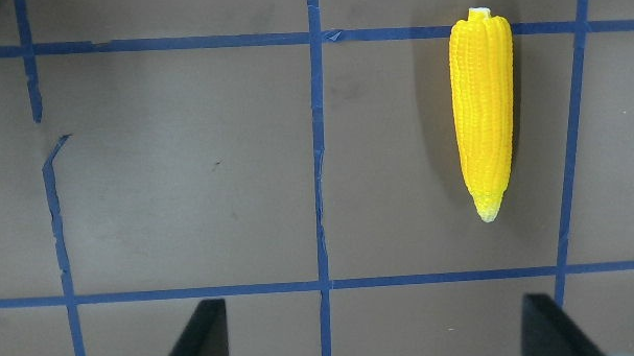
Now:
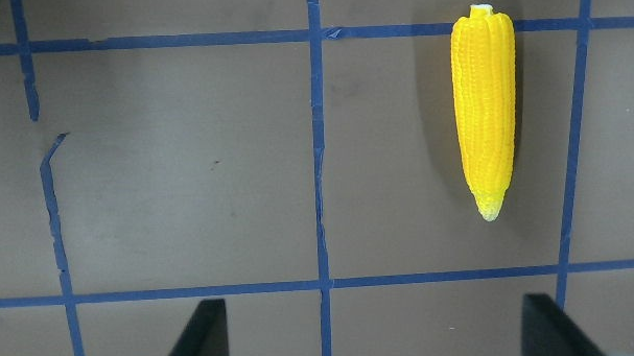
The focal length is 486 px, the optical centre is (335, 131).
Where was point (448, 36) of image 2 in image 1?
[447, 38]
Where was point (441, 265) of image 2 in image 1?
[440, 266]
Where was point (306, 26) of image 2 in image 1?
[307, 29]
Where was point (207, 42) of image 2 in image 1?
[208, 44]
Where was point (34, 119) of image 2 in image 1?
[38, 120]
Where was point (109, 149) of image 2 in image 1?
[111, 151]
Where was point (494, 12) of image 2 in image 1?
[492, 15]
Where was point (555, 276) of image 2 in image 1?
[553, 277]
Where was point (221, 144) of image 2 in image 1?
[222, 145]
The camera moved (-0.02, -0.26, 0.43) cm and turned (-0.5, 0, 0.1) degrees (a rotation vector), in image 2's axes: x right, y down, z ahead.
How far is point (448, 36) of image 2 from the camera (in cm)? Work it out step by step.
Same point in image 1: (447, 38)
Lens distortion: small
With the camera's turn undone = (447, 38) rotated by (0.5, 0, -0.1) degrees = (447, 33)
Disparity in y = 33 - 36 = -3 px, too small to triangulate
Estimated depth ~ 42.1 cm
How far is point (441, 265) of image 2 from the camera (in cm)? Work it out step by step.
Same point in image 1: (440, 266)
Lens distortion: small
With the camera's turn undone = (440, 266) rotated by (0.5, 0, -0.1) degrees = (440, 261)
Disparity in y = 261 - 265 = -4 px, too small to triangulate
Estimated depth ~ 47.4 cm
